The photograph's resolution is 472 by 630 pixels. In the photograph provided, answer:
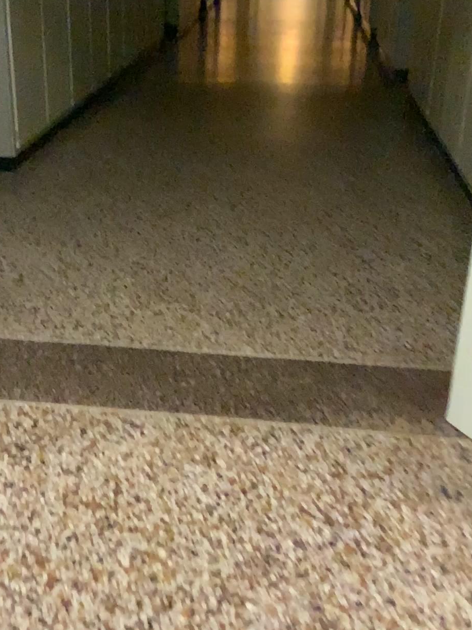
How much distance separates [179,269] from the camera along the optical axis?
3561mm

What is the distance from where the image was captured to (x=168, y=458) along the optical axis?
7.72 feet

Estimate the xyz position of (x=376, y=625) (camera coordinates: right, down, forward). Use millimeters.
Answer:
(302, 668, 1854)

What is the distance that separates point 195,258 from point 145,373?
103cm

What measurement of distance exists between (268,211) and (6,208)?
1386mm

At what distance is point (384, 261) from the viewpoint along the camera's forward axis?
3.70 meters

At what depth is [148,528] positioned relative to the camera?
2.10m

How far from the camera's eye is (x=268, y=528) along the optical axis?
212 centimetres

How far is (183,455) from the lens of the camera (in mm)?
2375

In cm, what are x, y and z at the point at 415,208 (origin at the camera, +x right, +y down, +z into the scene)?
(95, -57, 439)

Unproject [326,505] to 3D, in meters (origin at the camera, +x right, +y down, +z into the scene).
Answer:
(0.23, 0.49, 2.21)

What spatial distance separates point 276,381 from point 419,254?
4.45 ft

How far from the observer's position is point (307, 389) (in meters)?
2.72

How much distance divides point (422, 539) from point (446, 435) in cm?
48

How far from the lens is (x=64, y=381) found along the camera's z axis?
2693mm

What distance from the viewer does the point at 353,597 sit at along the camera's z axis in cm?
192
